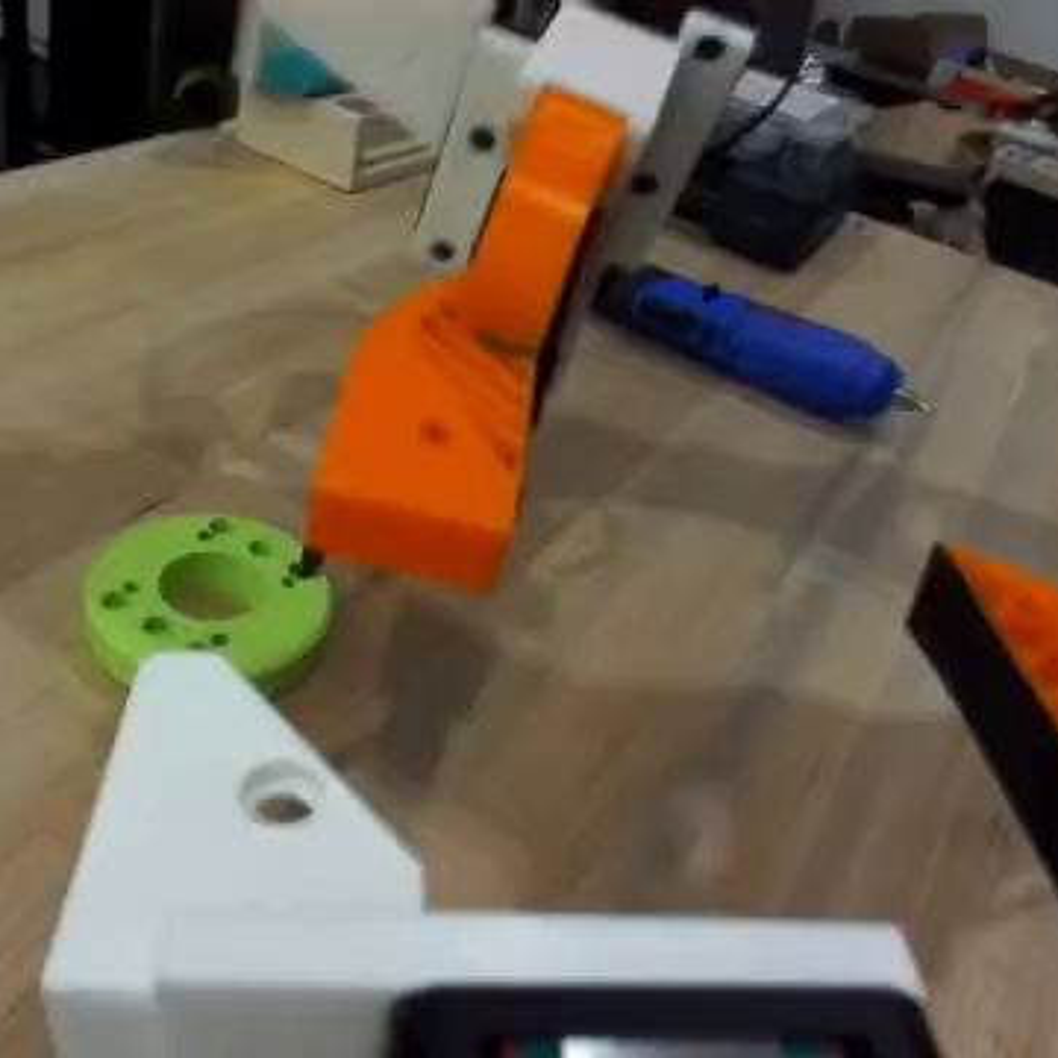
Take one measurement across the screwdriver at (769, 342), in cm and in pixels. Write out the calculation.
Physical size ≈ 4.4 cm
Edges: (751, 387), (781, 314)
Size in pixels = √((781 − 751)² + (387 − 314)²) = 79 px
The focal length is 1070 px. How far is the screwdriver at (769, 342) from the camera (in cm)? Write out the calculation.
Depth = focal length × physical size / size in pixels = 1070 × 4.4 / 79 = 59.6 cm
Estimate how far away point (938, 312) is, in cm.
77.5
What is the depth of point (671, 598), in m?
0.458
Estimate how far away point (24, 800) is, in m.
0.326
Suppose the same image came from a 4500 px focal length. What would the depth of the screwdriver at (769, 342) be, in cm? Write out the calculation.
Depth = focal length × physical size / size in pixels = 4500 × 4.4 / 79 = 250.6 cm
